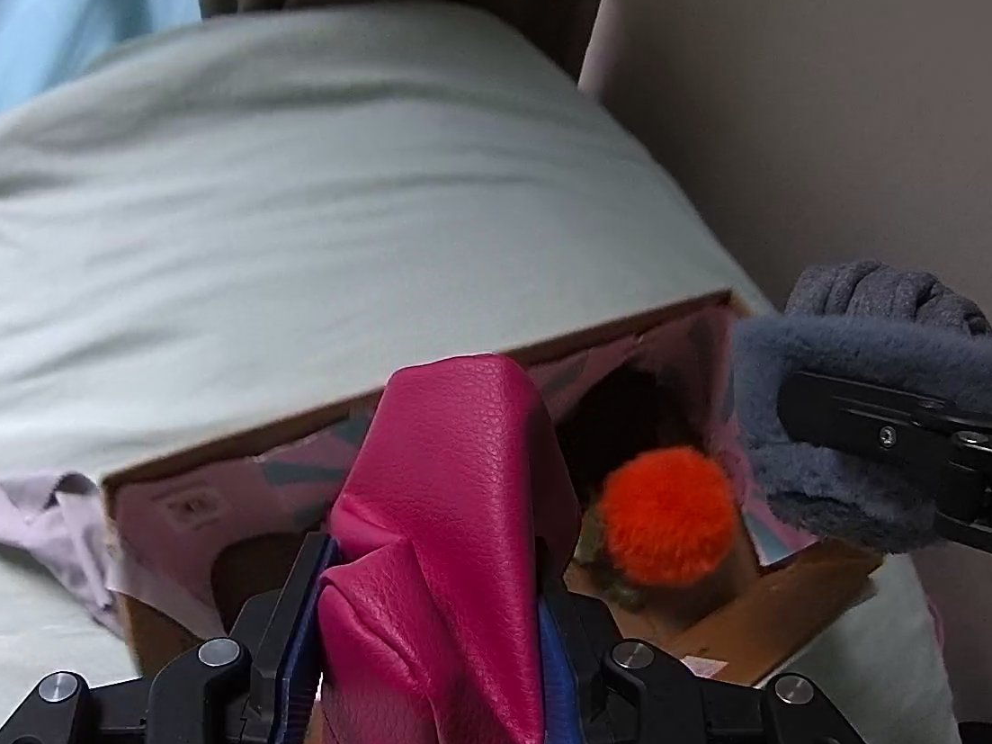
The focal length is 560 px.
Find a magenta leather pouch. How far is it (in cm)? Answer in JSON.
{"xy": [454, 487], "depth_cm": 10.7}
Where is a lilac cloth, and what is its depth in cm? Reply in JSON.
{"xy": [45, 515], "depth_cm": 25.7}
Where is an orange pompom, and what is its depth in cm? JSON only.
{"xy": [669, 511], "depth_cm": 24.2}
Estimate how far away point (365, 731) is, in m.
0.091
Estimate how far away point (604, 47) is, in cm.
63.3
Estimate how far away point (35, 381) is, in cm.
30.5
